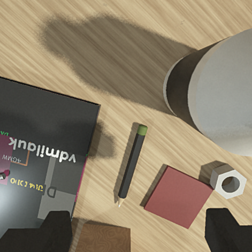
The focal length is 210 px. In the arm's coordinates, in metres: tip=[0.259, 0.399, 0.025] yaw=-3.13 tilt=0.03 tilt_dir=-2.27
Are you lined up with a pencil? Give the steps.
Pencil: pixel (132, 162)
Going straight down, the gripper lands at: (133, 172)
Gap right in the image ≈ -0.001 m
Gap up in the image ≈ 0.011 m
Image right, in the arm's axes = (cos(yaw), sin(yaw)) = (cos(-3.13), sin(-3.13)) = (-1.000, -0.012)
Image up, in the arm's axes = (-sin(yaw), cos(yaw)) = (0.012, -1.000)
Move = gap right × image right + gap up × image up = -0.001 × (-1.000, -0.012) + 0.011 × (0.012, -1.000) = (0.001, -0.011) m
Goal = tip + move = (0.259, 0.399) + (0.001, -0.011) = (0.260, 0.388) m
Distance to move = √(0.001² + (-0.011)²) = 0.011 m
Lined up (within 0.02 m)? 0.011 < 0.02, so yes
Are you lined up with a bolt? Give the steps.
Bolt: pixel (0, 176)
Going straight down, the gripper lands at: (133, 172)
Gap right in the image ≈ -0.120 m
Gap up in the image ≈ 0.005 m
Image right, in the arm's axes = (cos(yaw), sin(yaw)) = (cos(-3.13), sin(-3.13)) = (-1.000, -0.012)
Image up, in the arm's axes = (-sin(yaw), cos(yaw)) = (0.012, -1.000)
Move = gap right × image right + gap up × image up = -0.120 × (-1.000, -0.012) + 0.005 × (0.012, -1.000) = (0.120, -0.004) m
Goal = tip + move = (0.259, 0.399) + (0.120, -0.004) = (0.379, 0.395) m
Distance to move = √(0.120² + (-0.004)²) = 0.120 m
Lined up (within 0.02 m)? 0.120 ≥ 0.02, so no
